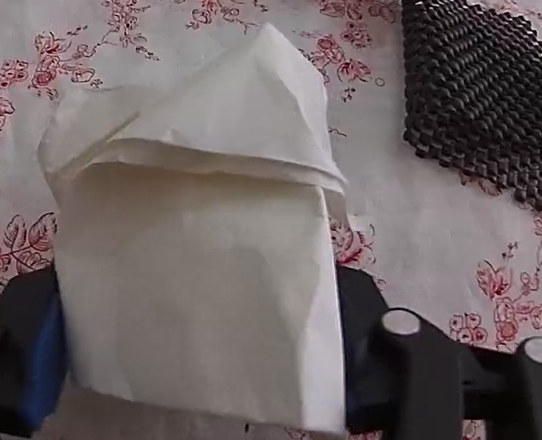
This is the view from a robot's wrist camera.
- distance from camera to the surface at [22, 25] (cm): 15.9
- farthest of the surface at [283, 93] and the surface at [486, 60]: surface at [486, 60]
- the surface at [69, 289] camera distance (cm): 8.9
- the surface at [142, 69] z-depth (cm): 15.7
